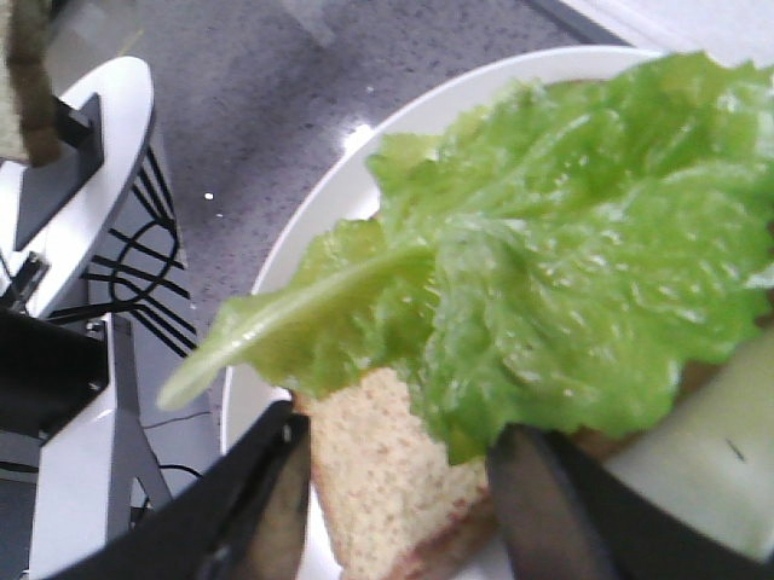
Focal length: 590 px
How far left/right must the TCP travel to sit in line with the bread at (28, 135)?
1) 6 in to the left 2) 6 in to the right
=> 1) 6 in to the left
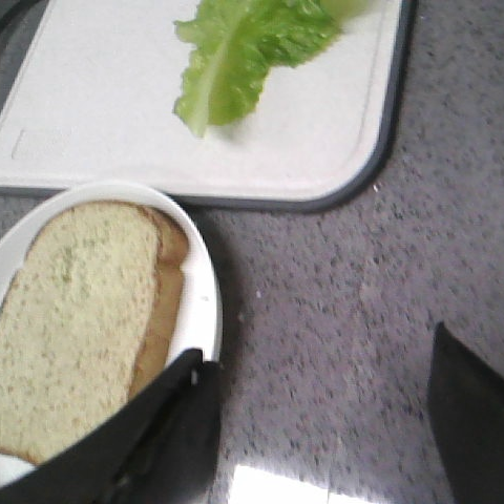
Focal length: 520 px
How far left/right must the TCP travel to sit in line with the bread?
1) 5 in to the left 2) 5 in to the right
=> 1) 5 in to the left
